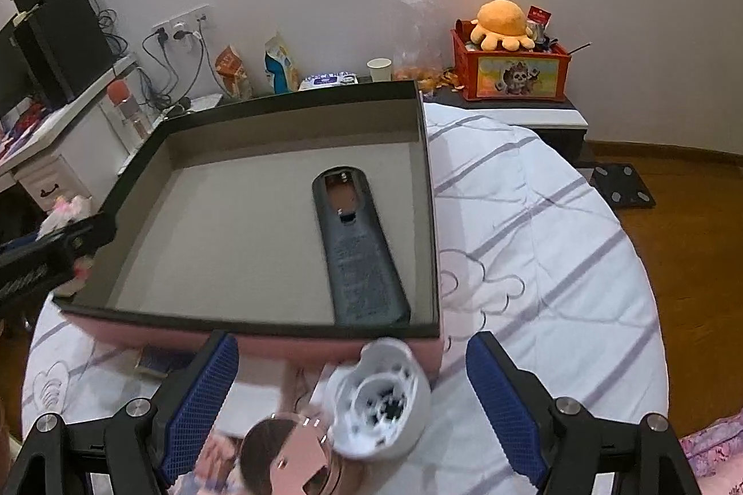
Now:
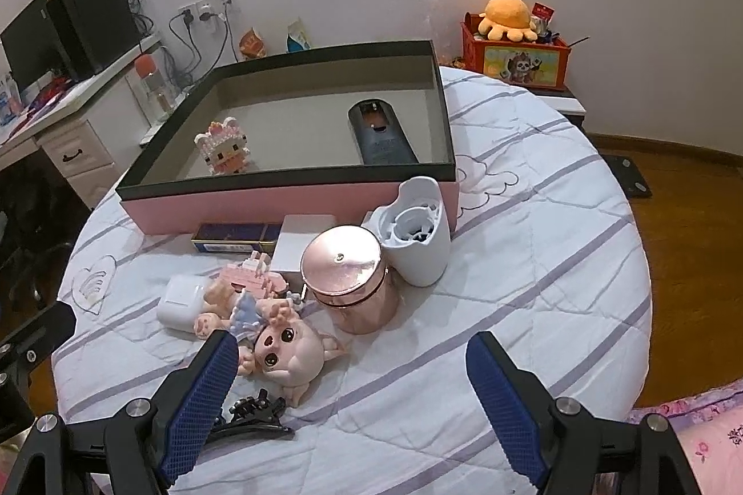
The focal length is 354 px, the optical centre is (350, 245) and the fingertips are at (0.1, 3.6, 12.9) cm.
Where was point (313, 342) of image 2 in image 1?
out of view
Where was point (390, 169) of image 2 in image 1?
[350, 329]
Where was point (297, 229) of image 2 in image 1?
[246, 377]
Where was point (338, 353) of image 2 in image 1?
out of view
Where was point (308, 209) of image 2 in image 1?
[257, 354]
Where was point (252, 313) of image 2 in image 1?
out of view
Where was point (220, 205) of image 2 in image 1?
[159, 336]
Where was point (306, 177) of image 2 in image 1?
[255, 329]
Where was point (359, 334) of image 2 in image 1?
out of view
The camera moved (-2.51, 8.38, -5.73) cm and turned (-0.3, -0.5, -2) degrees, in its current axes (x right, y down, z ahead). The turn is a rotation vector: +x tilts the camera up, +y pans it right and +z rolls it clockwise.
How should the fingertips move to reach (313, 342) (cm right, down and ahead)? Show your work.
Match in image 1: out of view, so can't triangulate
Depth by eye ≈ 18.3 cm
Right of the camera ≈ -2.0 cm
Down from the camera ≈ 5.2 cm
From the fingertips = (right, down, depth) − fingertips = (-2.0, 5.2, 18.3) − (0.1, 3.6, 12.9) = (-2.1, 1.6, 5.4) cm
If I closed now, would that point be between the fingertips? no
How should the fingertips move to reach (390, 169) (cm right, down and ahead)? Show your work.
Match in image 1: (350, 329)
Lens distortion: small
Corrected for the turn = (350, 329) rotated by (0.3, 0.5, 2) degrees = (350, 327)
Parallax in y = 327 − 169 = 158 px
Pixels from centre = 327 − 245 = 82 px
Depth = (focal length × move down − pixels from centre × move ahead) ÷ parallax = (354 × 8.38 − 82 × (-5.73)) ÷ 158 = (2966.52 − (-469.86)) ÷ 158 = 3436.38 ÷ 158 = 21.7 cm
Right of the camera = (x − centre x) × depth ÷ focal length = (390 − 350) × 21.7 ÷ 354 = 2.5 cm
Down from the camera = (y − centre y) × depth ÷ focal length = (169 − 245) × 21.7 ÷ 354 = -4.7 cm
From the fingertips = (right, down, depth) − fingertips = (2.5, -4.7, 21.7) − (0.1, 3.6, 12.9) = (2.4, -8.3, 8.8) cm
If I closed now, would that point be between the fingertips? no
